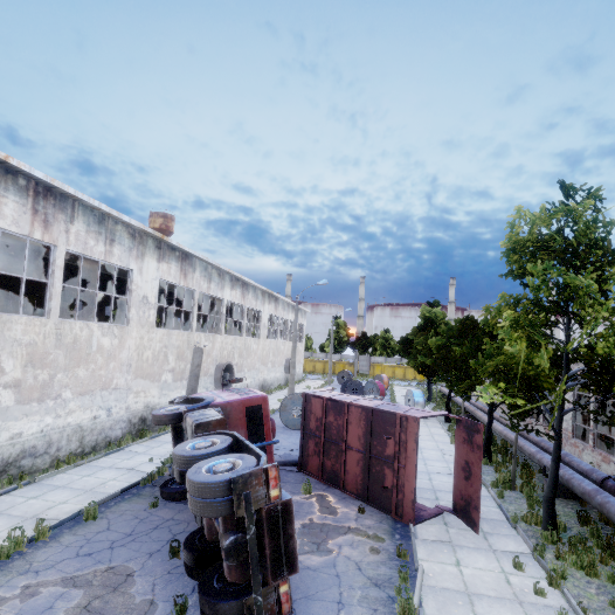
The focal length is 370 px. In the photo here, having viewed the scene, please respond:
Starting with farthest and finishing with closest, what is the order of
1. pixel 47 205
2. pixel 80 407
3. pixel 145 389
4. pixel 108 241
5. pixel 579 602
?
pixel 145 389 → pixel 108 241 → pixel 80 407 → pixel 47 205 → pixel 579 602

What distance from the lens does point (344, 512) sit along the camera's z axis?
11.0 meters

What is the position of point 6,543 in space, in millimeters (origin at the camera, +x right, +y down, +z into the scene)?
(-6977, 5513, 8639)

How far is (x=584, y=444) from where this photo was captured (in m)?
17.0

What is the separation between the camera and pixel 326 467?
43.5ft

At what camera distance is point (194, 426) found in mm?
9086

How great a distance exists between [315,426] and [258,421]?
214cm

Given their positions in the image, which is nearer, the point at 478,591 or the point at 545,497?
the point at 478,591

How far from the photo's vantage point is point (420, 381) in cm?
6186

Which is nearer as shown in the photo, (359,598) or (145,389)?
(359,598)

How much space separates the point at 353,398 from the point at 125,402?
35.4 ft

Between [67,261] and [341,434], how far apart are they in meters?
14.8

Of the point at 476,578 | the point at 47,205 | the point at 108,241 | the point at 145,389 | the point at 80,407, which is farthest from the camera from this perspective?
the point at 145,389

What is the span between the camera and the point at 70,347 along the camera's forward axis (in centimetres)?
1442

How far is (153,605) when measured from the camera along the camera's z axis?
6.76 meters

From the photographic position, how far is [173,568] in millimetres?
7890

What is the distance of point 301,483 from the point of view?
43.4 feet

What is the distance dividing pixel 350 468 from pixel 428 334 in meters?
16.8

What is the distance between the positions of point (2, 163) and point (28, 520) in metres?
10.3

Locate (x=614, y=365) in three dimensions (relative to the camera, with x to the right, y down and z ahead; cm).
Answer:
(783, 151, 917)

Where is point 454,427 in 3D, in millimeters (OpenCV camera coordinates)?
(10202, 8386, 25070)

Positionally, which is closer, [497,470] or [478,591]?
[478,591]

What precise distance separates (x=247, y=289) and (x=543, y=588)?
27126mm
